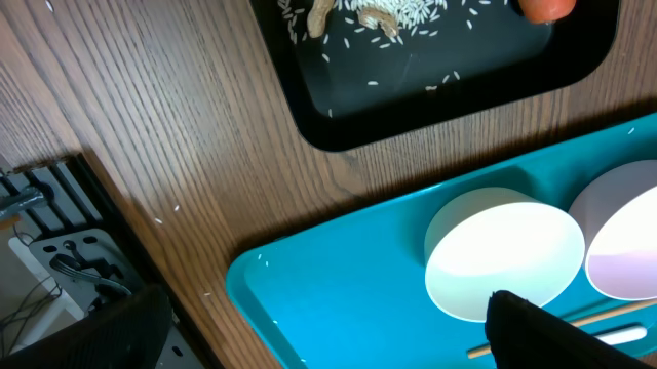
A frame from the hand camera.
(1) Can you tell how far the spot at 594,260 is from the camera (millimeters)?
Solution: 289
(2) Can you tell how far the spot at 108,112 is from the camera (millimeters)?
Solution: 238
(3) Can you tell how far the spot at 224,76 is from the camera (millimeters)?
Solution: 229
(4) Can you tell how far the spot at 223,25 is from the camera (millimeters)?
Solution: 213
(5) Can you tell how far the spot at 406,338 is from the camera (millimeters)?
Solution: 368
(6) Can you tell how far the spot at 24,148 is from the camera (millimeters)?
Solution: 250
